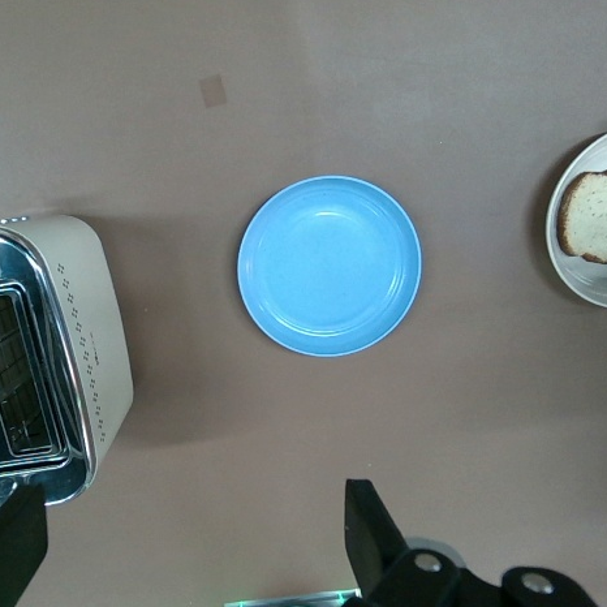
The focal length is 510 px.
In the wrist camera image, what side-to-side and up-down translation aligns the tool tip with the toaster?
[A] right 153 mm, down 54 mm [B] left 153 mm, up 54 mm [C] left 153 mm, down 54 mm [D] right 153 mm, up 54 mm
B
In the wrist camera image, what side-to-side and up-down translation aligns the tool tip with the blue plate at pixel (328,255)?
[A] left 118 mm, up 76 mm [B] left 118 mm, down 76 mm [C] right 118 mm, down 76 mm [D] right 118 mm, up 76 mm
D
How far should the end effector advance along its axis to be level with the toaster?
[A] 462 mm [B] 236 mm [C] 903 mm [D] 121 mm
B
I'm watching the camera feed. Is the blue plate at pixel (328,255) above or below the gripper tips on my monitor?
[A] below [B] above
B
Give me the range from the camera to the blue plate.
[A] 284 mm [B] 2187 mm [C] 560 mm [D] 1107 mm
C
